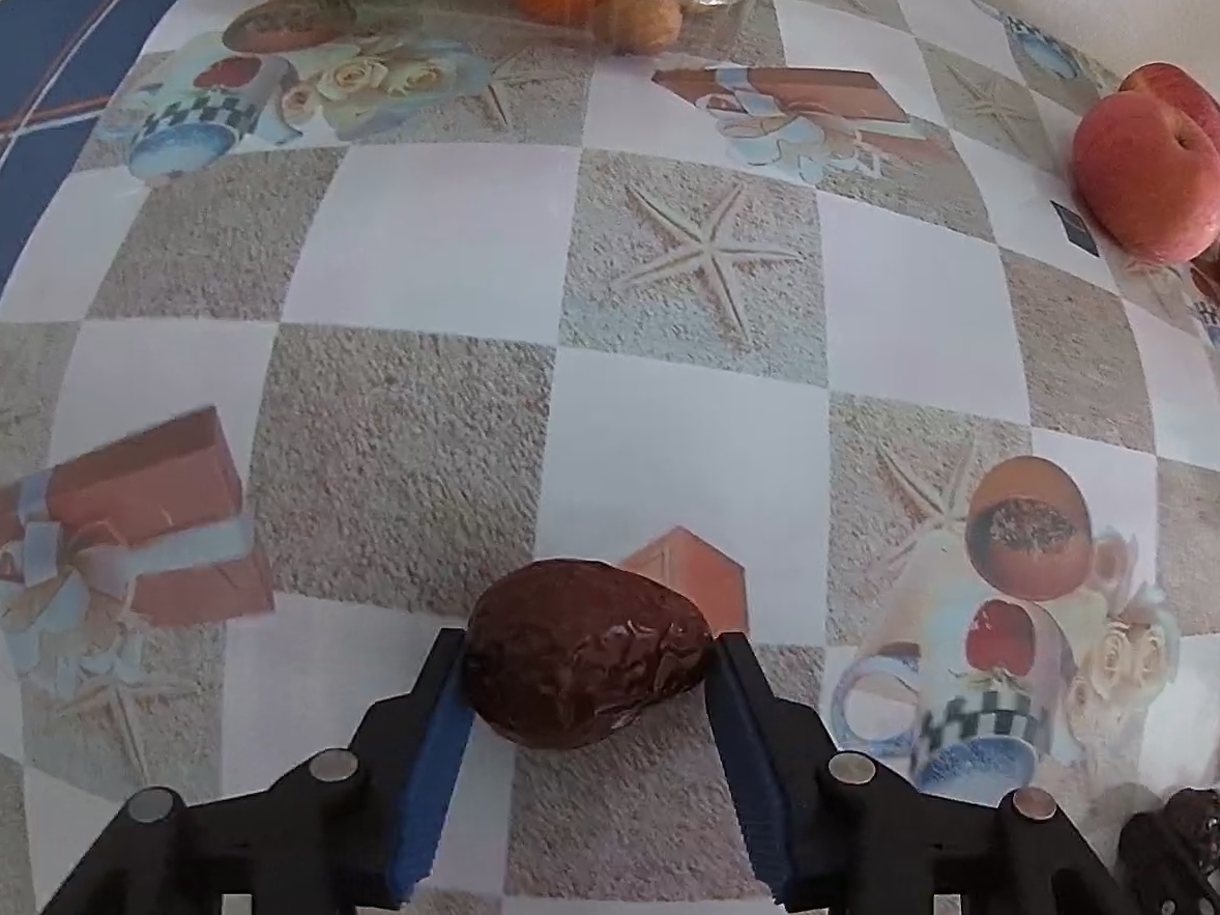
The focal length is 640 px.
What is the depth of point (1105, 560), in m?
0.143
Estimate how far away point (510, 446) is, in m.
0.135
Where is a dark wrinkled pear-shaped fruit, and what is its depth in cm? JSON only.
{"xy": [571, 648], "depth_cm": 10.2}
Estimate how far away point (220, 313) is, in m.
0.136
